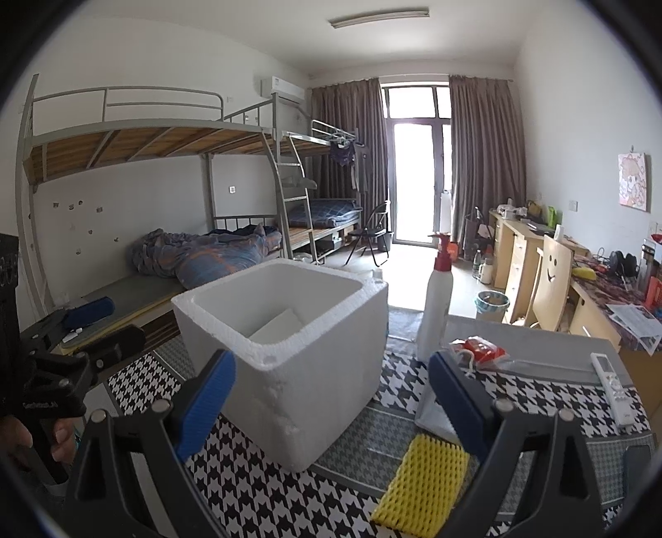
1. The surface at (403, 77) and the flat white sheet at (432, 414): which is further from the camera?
The surface at (403, 77)
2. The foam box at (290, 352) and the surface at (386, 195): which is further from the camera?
The surface at (386, 195)
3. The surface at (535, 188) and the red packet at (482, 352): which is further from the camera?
The surface at (535, 188)
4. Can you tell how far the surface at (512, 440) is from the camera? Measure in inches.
1.9 in
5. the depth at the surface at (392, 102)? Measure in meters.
3.221 m
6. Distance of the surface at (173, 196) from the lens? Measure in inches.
80.3 in
